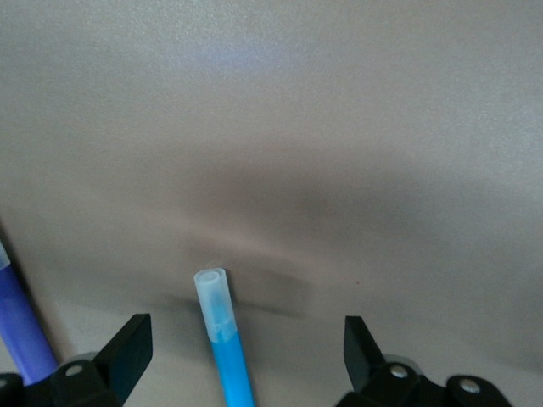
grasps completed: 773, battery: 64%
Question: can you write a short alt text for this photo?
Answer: a black robot gripper over a plain grey surface with a light blue marker between its fingers and a darker blue-violet one off to the left.

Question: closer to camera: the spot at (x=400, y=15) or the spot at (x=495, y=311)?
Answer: spot at (x=400, y=15)

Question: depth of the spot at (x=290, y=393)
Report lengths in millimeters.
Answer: 191

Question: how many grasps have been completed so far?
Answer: 773 grasps have been completed so far.

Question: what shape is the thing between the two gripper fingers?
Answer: a long thin cylinder

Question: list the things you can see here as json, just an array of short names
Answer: ["light blue marker", "blue-violet marker", "left gripper finger", "right gripper finger", "grey surface"]

